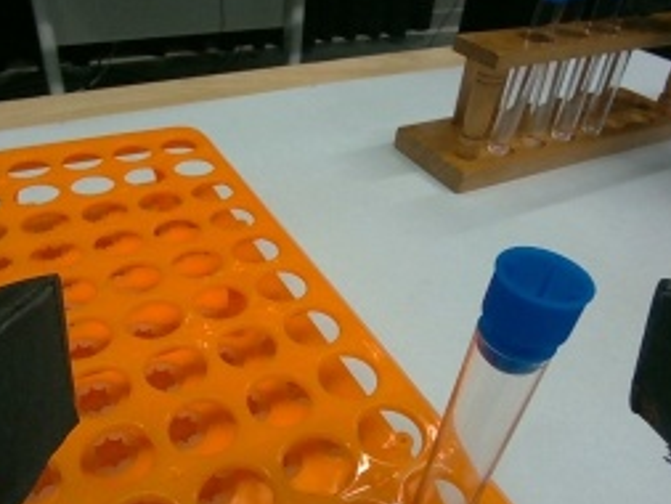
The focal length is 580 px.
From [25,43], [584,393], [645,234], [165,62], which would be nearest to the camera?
[584,393]

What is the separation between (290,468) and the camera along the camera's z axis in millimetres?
147

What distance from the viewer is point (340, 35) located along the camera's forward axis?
2.562 m

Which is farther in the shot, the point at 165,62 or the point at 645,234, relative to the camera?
the point at 165,62

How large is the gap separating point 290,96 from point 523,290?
0.392 meters

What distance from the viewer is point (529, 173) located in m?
0.393

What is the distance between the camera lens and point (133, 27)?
1667 millimetres

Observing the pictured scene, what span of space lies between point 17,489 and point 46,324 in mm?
21

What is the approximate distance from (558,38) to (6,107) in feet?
1.309

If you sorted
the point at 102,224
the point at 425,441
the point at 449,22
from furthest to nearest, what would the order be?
the point at 449,22, the point at 102,224, the point at 425,441

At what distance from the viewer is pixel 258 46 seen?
234.5cm

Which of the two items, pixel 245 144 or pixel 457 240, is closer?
pixel 457 240

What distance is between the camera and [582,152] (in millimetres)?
413

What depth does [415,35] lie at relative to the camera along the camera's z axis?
2.763 meters

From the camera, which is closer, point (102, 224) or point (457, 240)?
point (102, 224)

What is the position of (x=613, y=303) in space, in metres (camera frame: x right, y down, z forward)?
(0.137, 0.026, 0.293)

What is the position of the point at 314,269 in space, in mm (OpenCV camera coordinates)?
(-8, 6, 209)

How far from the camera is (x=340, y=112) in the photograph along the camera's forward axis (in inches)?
17.58

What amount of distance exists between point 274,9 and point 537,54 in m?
1.692

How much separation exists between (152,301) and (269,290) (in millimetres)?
40

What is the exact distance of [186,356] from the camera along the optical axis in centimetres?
17.0

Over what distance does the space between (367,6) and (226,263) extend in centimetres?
258.2

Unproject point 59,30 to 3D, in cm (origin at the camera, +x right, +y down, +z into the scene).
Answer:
(-76.5, -61.3, 156.8)
